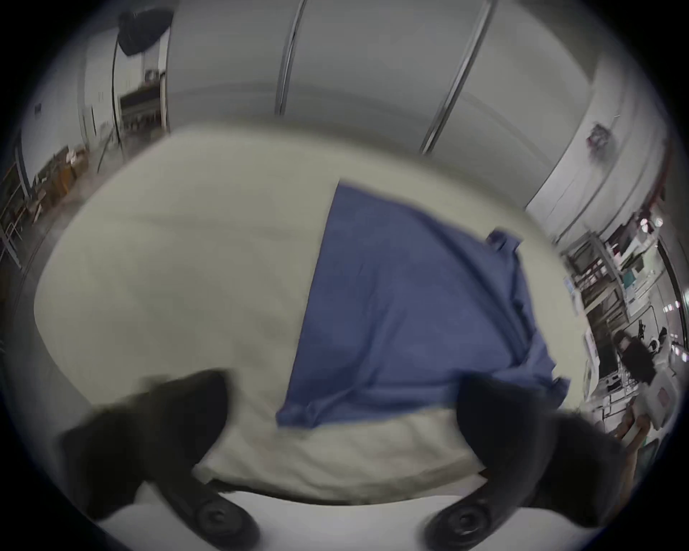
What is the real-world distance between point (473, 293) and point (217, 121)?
3.176ft

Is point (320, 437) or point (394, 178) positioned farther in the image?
point (394, 178)

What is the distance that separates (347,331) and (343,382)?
0.062 metres

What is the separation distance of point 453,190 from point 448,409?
633mm

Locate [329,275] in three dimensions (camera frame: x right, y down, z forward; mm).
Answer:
(-21, -2, 278)

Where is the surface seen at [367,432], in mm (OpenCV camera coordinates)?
(26, 177, 186)

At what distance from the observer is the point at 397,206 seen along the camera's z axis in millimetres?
411

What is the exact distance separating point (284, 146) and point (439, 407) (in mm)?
644

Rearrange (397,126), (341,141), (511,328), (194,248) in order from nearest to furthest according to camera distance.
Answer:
(194,248), (511,328), (341,141), (397,126)

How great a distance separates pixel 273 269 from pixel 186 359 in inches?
6.36

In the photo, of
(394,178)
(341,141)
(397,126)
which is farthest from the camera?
(397,126)

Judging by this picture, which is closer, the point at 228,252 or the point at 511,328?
the point at 228,252

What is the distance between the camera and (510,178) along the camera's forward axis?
46.53 inches

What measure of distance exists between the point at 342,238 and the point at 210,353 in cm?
24.6

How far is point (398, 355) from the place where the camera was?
242mm

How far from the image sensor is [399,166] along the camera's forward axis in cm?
55.6

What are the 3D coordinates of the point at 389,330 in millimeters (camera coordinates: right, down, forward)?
(59, 70, 257)

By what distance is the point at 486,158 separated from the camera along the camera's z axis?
3.630 feet

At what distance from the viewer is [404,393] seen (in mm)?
213

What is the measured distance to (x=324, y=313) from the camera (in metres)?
0.249

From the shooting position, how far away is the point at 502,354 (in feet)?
0.918

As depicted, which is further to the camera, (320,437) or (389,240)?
(389,240)

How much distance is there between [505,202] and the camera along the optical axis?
30.63 inches
